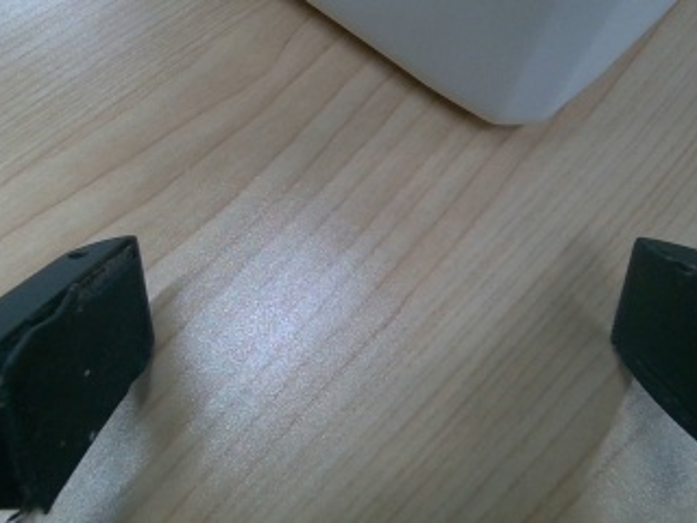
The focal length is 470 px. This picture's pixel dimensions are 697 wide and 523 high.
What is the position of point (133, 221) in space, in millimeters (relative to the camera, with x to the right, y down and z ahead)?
(-49, -9, 108)

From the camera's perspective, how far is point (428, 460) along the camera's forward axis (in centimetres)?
9.0

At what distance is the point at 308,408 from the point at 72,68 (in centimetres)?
10.8

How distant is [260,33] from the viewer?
5.16 inches

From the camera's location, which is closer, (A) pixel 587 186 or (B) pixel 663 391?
(B) pixel 663 391

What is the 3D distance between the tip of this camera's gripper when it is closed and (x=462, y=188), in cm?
2.9

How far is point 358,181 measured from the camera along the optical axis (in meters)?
0.113

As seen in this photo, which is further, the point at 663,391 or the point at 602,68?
the point at 602,68

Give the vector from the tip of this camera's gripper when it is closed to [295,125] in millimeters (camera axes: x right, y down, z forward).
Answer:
(-25, -41, 7)

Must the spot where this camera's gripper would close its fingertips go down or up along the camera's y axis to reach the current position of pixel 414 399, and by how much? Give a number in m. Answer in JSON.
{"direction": "down", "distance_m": 0.021}

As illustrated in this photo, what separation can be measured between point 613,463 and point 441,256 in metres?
0.053

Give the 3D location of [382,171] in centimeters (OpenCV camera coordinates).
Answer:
(0.8, -2.2, 11.4)

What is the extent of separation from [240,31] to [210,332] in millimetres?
86

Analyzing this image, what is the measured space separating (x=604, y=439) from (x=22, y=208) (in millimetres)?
135

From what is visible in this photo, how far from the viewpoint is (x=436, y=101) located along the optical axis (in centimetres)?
12.3

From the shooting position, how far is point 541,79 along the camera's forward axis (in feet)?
0.315

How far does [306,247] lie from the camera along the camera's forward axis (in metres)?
0.106

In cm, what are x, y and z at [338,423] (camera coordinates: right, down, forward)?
(-0.2, 3.2, 9.2)

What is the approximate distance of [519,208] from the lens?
111mm

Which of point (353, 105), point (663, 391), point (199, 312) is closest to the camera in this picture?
point (663, 391)

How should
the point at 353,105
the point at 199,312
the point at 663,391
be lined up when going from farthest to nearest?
1. the point at 353,105
2. the point at 199,312
3. the point at 663,391

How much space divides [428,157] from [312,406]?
6.5cm

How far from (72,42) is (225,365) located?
3.97 inches

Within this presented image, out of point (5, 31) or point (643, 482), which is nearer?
point (643, 482)

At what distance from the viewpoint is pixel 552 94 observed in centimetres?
10.1

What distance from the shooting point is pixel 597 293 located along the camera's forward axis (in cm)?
10.3

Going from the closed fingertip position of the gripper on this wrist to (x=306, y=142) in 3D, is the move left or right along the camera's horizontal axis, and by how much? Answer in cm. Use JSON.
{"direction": "left", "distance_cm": 2.2}
